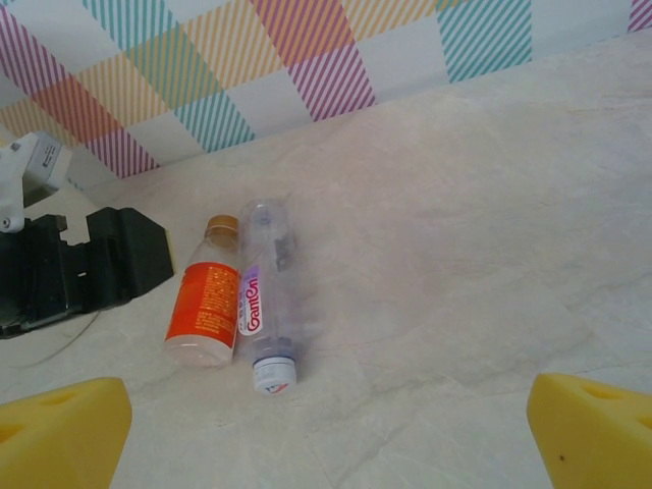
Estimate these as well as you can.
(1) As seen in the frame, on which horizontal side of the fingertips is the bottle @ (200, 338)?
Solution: left
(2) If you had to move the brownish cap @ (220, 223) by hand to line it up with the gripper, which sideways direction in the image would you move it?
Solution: right
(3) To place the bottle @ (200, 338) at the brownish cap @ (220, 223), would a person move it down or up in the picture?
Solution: up
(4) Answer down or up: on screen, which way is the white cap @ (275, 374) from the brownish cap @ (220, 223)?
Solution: down
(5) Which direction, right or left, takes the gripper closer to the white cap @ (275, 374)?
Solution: left
